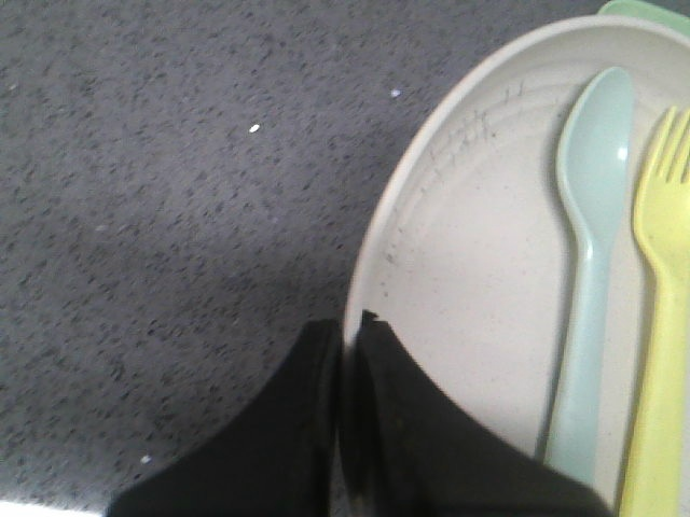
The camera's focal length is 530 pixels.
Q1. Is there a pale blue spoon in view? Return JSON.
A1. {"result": true}

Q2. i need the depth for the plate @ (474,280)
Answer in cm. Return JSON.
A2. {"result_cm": 17.0}

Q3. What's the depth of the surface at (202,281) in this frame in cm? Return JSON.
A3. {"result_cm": 25.0}

